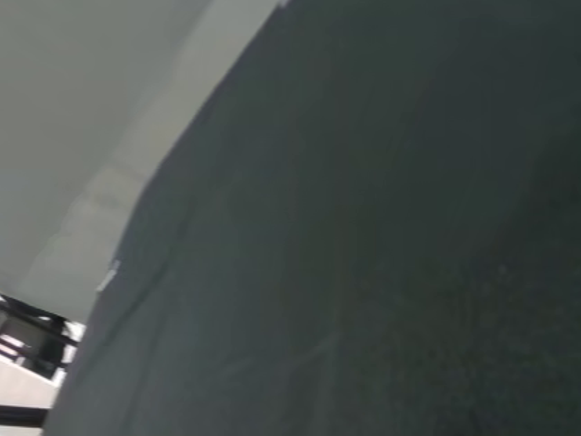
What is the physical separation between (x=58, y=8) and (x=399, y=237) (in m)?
1.536

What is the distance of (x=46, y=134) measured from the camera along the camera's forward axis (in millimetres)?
1866

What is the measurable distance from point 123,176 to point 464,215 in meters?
1.735

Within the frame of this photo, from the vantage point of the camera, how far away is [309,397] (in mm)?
305

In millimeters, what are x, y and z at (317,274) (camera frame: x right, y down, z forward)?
(12, 24, 361)

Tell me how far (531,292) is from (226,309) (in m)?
0.249

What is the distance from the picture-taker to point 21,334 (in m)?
2.967

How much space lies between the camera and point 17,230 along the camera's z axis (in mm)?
2021

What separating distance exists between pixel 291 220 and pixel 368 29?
137mm

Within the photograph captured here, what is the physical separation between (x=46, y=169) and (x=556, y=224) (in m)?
1.806

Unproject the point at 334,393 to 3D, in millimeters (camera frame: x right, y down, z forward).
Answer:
(15, 61, 290)

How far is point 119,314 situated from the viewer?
0.713 meters

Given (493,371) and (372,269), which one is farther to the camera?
(372,269)

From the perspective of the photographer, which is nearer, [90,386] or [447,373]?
[447,373]

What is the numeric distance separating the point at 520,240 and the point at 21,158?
1.790 metres

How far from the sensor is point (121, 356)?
619 millimetres

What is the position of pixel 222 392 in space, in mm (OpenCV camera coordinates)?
(-32, 81, 388)

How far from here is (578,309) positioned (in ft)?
0.668

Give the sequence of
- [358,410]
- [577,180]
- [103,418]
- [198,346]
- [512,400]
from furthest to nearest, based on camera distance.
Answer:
[103,418] > [198,346] > [358,410] > [577,180] > [512,400]

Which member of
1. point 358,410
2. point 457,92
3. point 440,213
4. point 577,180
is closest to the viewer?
point 577,180

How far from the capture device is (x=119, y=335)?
0.668 meters

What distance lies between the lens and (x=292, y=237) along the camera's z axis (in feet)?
1.370

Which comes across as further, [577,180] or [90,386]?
[90,386]
